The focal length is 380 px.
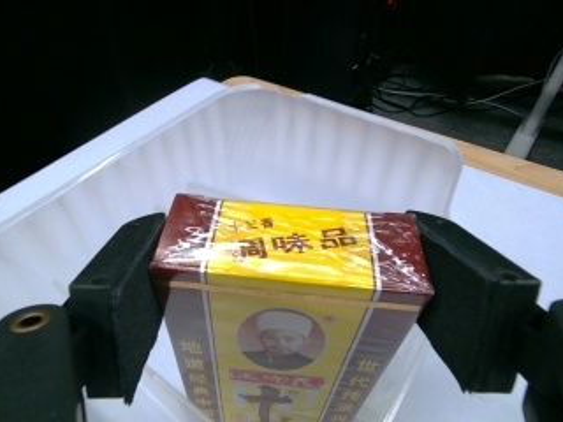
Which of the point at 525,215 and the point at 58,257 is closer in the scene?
the point at 58,257

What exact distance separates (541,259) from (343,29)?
1.264 m

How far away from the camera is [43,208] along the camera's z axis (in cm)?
14.8

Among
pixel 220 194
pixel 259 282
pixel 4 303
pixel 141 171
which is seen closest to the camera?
pixel 259 282

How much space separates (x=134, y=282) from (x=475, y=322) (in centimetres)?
6.1

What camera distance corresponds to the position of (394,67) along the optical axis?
190.9 cm

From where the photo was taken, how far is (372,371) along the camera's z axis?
9.5 cm

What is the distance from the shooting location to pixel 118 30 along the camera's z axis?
975 millimetres

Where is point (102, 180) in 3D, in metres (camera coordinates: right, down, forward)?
(-0.082, -0.014, 0.169)

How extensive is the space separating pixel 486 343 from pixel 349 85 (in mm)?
1493

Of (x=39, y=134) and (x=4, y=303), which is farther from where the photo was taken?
(x=39, y=134)

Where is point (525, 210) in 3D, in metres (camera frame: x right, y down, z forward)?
(0.173, -0.001, 0.285)

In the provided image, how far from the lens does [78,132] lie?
38.29 inches

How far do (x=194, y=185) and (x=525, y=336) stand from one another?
0.607 feet

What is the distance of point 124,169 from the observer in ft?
0.581

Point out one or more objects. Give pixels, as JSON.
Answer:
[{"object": "open clear plastic tub", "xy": [373, 150]}]

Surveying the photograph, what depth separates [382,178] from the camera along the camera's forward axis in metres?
0.207

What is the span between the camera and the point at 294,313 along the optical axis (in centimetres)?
7.9
